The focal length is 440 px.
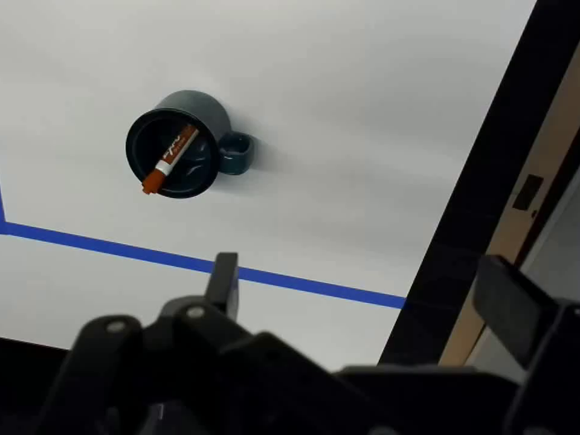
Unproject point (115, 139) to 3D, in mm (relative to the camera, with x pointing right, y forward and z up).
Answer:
(-227, 567, 101)

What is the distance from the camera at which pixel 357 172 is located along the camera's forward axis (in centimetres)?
57.3

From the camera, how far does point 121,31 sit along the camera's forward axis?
19.54 inches

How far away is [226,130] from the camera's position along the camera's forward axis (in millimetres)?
528

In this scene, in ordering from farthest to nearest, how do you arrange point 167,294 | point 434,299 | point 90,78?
point 434,299 → point 167,294 → point 90,78

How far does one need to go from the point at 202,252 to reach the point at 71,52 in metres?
0.31

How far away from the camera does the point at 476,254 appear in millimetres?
1575

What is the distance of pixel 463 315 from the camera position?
5.628ft

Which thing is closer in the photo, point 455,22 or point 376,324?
point 455,22

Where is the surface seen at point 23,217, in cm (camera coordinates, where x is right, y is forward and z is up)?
(-39.4, 64.0, 0.0)

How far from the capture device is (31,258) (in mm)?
680

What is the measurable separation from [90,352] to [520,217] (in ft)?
5.26

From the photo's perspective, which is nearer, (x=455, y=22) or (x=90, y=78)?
(x=455, y=22)

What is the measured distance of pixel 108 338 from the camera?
0.330ft

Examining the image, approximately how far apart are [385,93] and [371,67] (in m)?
0.03

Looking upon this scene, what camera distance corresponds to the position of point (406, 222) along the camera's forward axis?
606mm

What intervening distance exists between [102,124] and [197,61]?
0.15 m
